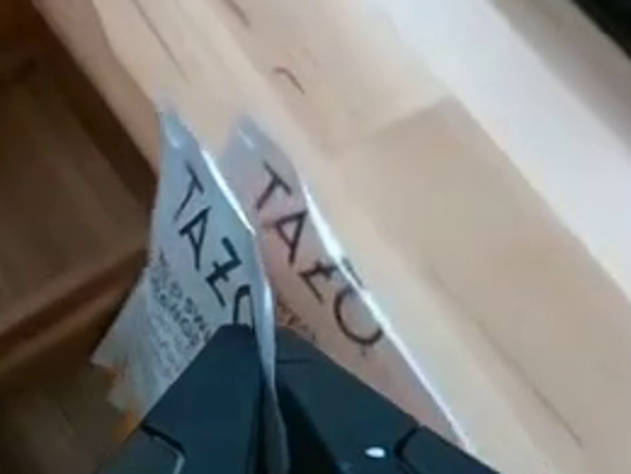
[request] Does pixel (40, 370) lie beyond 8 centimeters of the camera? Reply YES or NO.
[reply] YES
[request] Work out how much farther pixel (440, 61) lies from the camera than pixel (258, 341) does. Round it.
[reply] Depth difference is 14 centimeters.
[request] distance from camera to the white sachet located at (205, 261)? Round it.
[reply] It's 12 centimeters away.
